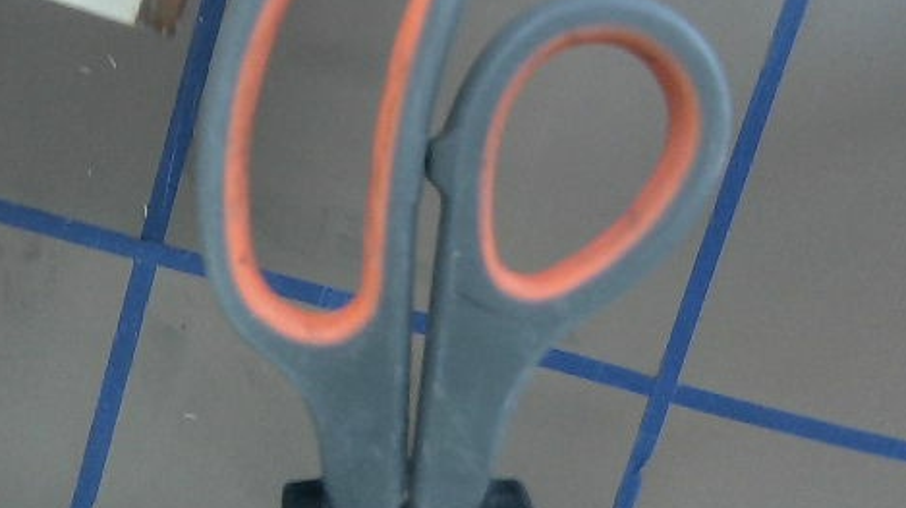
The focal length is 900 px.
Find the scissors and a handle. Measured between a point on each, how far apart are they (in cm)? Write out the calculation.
Scissors: at (402, 503), depth ≈ 14.3 cm
Handle: at (342, 354), depth ≈ 13.8 cm
Offset in the image plane ≈ 2.7 cm
Depth offset = 14.3 - 13.8 = 0.5 cm
Total distance = √(offset in the image plane² + depth offset²) = √(2.7² + 0.5²) = 2.7 cm
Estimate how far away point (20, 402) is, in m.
0.392
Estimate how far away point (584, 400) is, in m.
0.408
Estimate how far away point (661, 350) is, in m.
0.406
